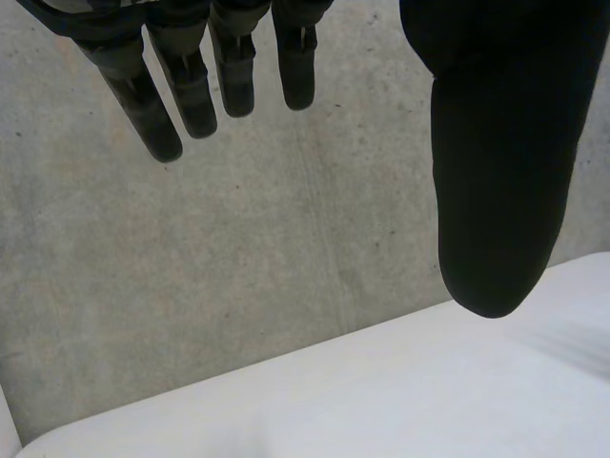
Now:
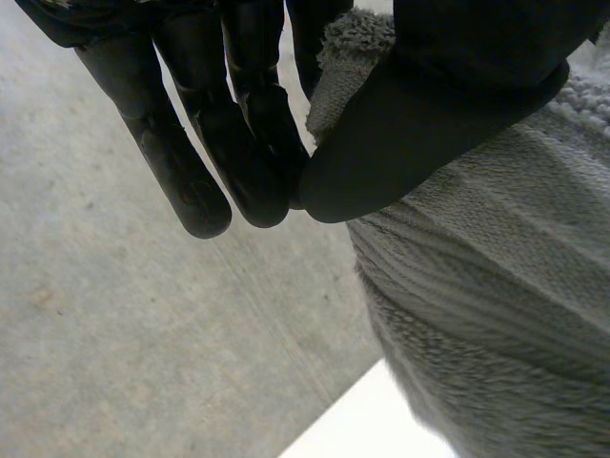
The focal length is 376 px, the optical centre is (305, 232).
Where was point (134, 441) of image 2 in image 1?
[186, 290]
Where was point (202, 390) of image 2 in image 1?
[249, 275]
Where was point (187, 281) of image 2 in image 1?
[269, 182]
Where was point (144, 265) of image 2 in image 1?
[240, 156]
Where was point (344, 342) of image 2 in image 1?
[377, 288]
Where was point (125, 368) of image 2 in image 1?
[198, 232]
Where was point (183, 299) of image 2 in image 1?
[261, 196]
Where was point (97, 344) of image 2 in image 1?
[184, 204]
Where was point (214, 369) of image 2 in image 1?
[265, 263]
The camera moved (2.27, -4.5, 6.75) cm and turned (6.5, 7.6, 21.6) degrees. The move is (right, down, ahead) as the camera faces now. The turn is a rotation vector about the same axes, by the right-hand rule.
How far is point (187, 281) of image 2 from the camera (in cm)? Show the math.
In image 1: (269, 182)
Lens distortion: small
Corrected for the turn = (269, 182) rotated by (-6.5, -7.6, -21.6) degrees = (211, 250)
Parallax in y = 250 - 281 = -31 px
Pixels from centre = 250 - 232 = 18 px
Depth = (focal length * move down - pixels from centre * move ahead) / parallax = (376 * (-4.5) - 18 * 6.75) / (-31) = (-1692 - 121.5) / (-31) = -1813.5 / (-31) = 58.5 cm
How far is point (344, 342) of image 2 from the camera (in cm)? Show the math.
In image 1: (377, 288)
Lens distortion: small
Corrected for the turn = (377, 288) rotated by (-6.5, -7.6, -21.6) degrees = (352, 309)
Parallax in y = 309 - 342 = -33 px
Pixels from centre = 309 - 232 = 77 px
Depth = (focal length * move down - pixels from centre * move ahead) / parallax = (376 * (-4.5) - 77 * 6.75) / (-33) = (-1692 - 519.75) / (-33) = -2211.75 / (-33) = 67.0 cm
